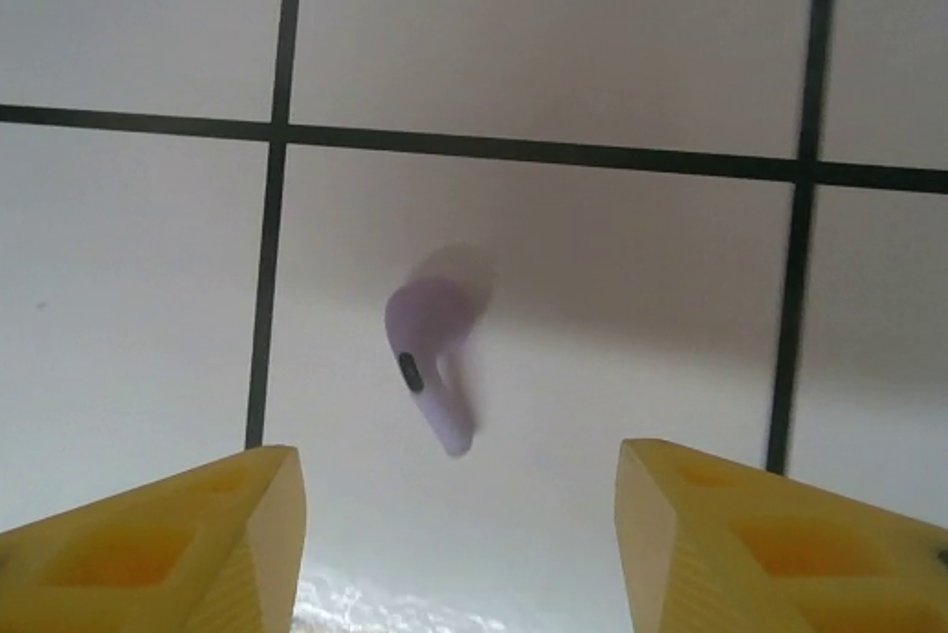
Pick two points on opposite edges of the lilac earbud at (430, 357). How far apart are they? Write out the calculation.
Physical size ≈ 2.8 cm
Opposite edges: (430, 277), (430, 424)
Apparent size = 424 − 277 = 147 px
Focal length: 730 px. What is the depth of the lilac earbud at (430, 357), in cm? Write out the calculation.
Distance = focal length × physical size / apparent size = 730 × 2.8 / 147 = 13.9 cm
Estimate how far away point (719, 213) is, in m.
0.129
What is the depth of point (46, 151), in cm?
16.1
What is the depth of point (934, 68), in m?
0.120
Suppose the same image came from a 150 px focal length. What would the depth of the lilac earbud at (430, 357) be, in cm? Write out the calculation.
Distance = focal length × physical size / apparent size = 150 × 2.8 / 147 = 2.9 cm
